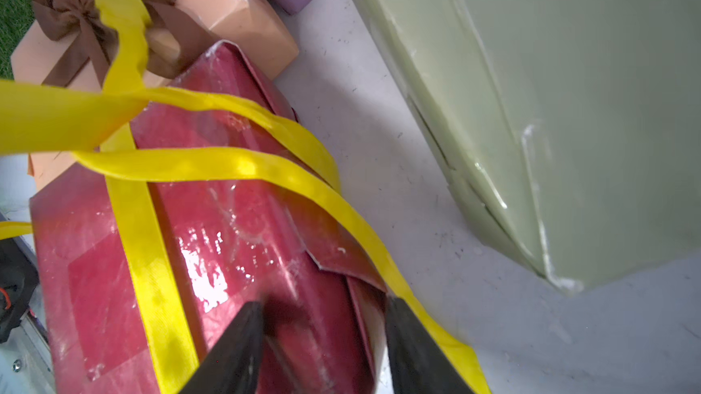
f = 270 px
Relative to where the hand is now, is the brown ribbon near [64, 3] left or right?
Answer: left
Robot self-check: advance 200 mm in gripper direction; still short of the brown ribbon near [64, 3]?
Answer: no
